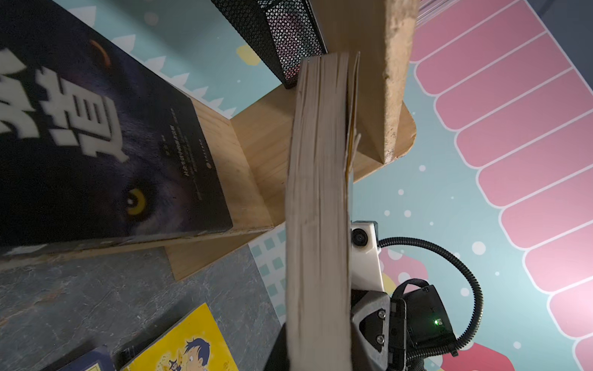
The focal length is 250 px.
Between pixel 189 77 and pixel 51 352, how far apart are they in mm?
472

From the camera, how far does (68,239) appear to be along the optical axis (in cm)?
13.4

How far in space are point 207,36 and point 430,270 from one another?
0.71 meters

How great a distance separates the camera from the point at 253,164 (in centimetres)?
44.5

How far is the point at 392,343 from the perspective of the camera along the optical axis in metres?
0.25

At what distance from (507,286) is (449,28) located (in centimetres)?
63.9

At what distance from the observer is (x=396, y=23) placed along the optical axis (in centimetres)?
10.0

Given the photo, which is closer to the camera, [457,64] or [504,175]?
[504,175]

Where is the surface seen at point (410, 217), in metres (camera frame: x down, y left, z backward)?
(0.080, -0.306, -0.654)

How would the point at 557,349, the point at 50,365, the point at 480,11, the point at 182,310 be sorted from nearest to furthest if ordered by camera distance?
the point at 50,365 → the point at 182,310 → the point at 557,349 → the point at 480,11

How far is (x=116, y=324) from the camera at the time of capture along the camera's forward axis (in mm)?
363

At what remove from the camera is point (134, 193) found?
17.7 centimetres

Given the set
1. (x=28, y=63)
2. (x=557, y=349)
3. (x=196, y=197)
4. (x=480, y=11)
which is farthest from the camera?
(x=480, y=11)

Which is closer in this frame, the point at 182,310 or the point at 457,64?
the point at 182,310

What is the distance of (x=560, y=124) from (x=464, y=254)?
366 mm

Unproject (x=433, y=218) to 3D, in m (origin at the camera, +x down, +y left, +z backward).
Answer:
(0.081, -0.361, -0.634)

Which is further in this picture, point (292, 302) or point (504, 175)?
point (504, 175)

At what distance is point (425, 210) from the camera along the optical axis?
2.109 feet

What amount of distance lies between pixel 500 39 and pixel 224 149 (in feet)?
2.40

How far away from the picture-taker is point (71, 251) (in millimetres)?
152

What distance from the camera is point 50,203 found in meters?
0.13

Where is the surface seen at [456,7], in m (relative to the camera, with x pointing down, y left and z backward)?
(-0.447, -0.431, -0.659)

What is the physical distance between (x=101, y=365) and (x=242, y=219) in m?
0.22
